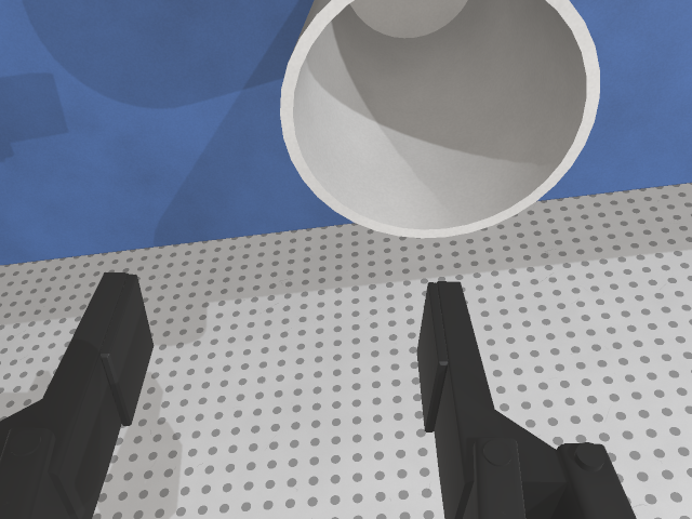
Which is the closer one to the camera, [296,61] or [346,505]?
[296,61]

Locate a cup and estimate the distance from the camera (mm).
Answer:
(438,108), 214 mm

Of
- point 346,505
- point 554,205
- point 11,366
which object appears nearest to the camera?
point 346,505

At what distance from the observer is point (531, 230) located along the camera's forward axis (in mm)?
620

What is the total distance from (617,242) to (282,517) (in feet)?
1.209

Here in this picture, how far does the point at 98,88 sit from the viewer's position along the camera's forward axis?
0.862ft

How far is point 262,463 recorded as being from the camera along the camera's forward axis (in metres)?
0.482

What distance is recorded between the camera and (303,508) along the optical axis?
451 millimetres

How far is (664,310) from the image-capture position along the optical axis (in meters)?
0.527

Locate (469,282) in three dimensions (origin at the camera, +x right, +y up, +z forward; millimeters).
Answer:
(108, -20, 583)

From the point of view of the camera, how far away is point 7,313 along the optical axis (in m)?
0.650

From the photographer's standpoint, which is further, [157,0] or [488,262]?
[488,262]

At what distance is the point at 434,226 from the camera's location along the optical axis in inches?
7.12

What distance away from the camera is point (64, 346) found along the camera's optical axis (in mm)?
603

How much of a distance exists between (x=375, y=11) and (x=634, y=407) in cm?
35.6

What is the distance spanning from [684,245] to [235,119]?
1.497 ft

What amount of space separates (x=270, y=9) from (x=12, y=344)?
0.497 m

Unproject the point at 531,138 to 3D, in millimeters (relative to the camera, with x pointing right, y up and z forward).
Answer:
(50, 32, 180)
